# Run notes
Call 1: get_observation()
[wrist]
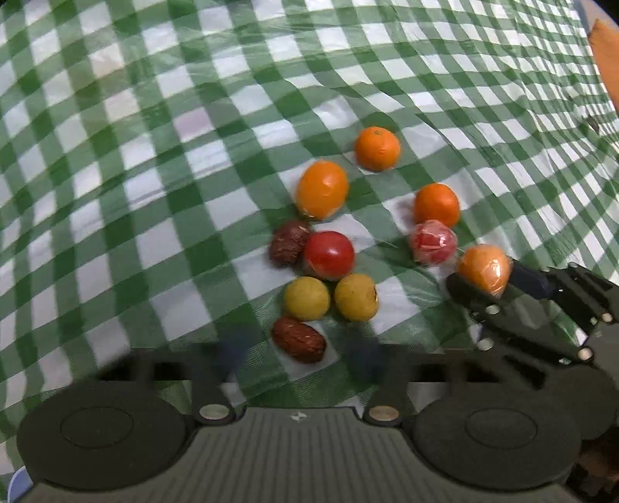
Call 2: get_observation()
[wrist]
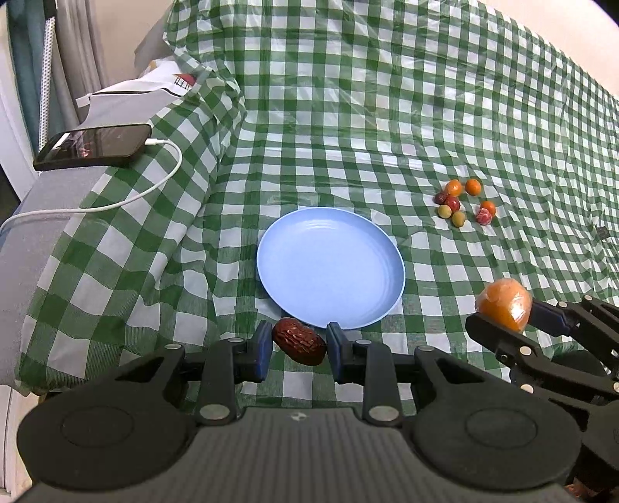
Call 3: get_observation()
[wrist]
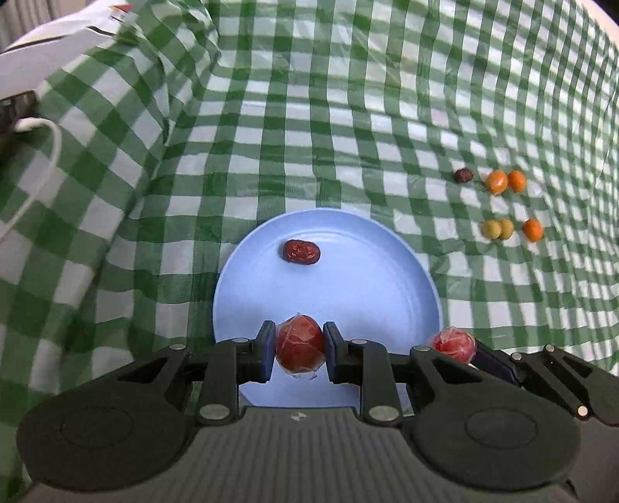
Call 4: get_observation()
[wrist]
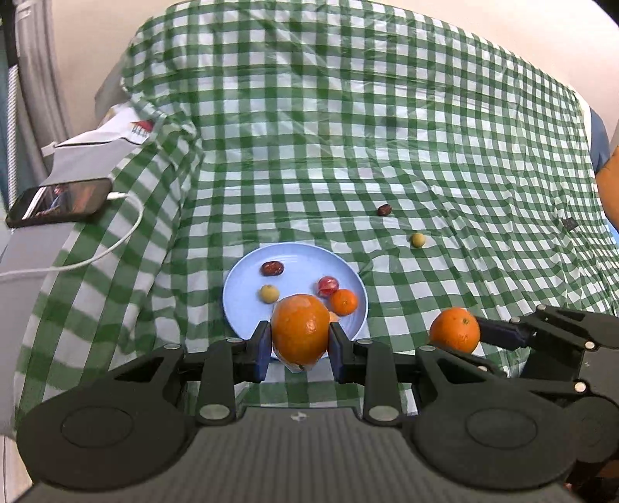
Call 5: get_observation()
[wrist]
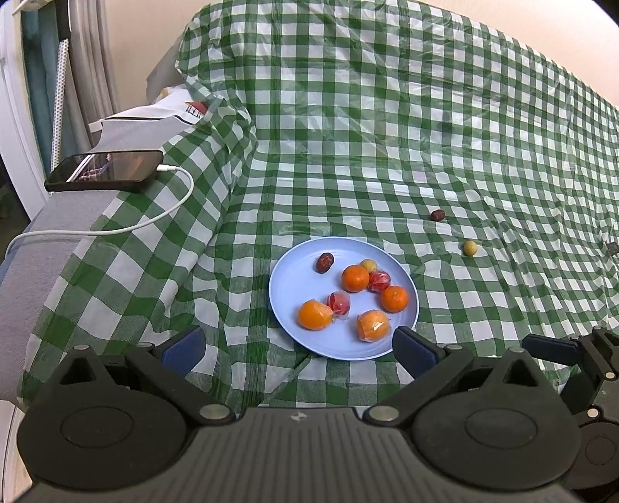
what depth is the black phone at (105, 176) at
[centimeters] 26.7 centimeters
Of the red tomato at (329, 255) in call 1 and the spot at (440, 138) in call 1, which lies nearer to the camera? the red tomato at (329, 255) in call 1
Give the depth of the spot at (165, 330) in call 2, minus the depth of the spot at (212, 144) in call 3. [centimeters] -7.4 centimeters
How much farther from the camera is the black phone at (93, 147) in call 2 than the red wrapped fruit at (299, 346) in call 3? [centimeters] 12.3 centimeters
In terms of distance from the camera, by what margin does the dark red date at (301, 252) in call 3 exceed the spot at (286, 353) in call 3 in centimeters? 11.8 centimeters
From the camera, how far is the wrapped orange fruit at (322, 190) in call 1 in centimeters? 18.1 centimeters
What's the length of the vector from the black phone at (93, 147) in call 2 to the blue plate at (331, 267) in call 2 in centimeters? 34.4 centimeters
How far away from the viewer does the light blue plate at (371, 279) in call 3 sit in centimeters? 26.2 centimeters
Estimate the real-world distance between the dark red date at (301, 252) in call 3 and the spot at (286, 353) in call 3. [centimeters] 12.9 centimeters
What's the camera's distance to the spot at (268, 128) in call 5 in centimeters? 58.9 centimeters
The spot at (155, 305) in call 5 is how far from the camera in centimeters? 23.2 centimeters
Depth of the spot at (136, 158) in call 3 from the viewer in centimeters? 22.1 centimeters
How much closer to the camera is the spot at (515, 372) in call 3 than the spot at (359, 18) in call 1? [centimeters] 12.3 centimeters
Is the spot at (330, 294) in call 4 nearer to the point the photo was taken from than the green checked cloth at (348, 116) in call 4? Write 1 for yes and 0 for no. 1
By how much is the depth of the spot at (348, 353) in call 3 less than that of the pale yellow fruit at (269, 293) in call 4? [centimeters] 28.1 centimeters
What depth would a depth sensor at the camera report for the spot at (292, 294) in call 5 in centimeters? 37.1 centimeters
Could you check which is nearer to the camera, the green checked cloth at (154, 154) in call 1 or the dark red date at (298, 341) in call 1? the dark red date
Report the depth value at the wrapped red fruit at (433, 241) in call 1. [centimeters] 16.8 centimeters
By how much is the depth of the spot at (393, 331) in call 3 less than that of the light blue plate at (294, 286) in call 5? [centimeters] 13.8 centimeters
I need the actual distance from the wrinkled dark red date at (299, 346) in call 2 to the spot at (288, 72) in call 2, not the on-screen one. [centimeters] 59.6 centimeters
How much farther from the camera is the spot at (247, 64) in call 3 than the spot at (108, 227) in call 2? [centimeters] 14.1 centimeters
